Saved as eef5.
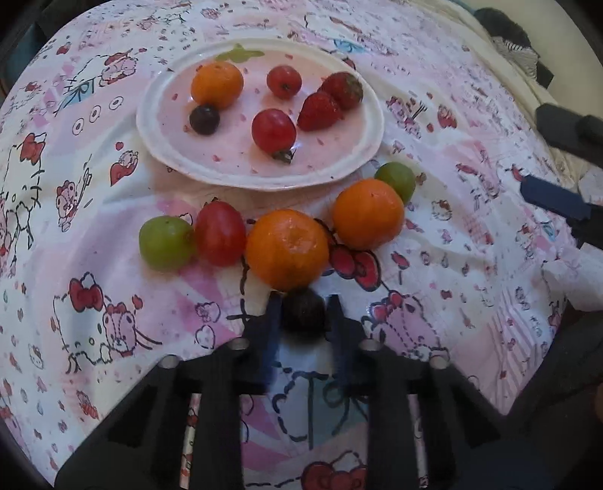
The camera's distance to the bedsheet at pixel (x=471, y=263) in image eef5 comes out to 15 cm.
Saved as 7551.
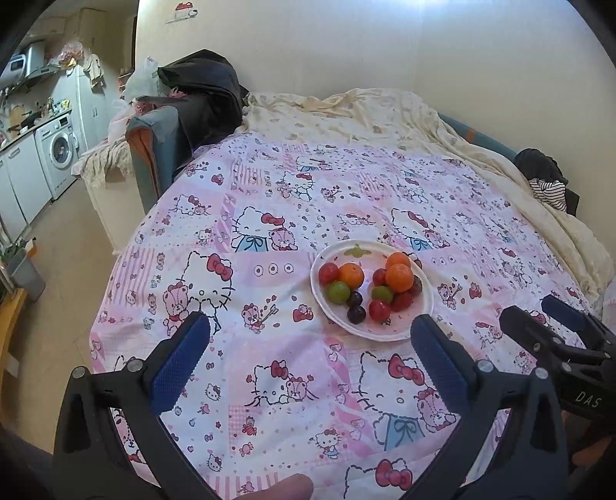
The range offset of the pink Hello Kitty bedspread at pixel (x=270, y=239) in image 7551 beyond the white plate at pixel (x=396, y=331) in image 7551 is 8 cm.
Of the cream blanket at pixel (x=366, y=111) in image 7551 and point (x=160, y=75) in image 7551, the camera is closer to point (x=160, y=75) in image 7551.
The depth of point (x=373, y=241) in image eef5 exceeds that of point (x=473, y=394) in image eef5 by 8 cm.
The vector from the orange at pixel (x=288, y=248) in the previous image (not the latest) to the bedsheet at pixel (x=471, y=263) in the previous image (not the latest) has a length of 15 cm.
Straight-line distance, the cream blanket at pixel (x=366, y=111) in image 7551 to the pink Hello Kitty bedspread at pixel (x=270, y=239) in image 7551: 123 cm.
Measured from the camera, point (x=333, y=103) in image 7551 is 127 cm away.
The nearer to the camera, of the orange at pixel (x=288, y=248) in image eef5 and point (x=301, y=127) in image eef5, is the orange at pixel (x=288, y=248) in image eef5.
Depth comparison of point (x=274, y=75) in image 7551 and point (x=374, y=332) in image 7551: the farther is point (x=274, y=75) in image 7551.
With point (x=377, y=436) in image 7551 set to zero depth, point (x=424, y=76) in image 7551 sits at 111 cm.
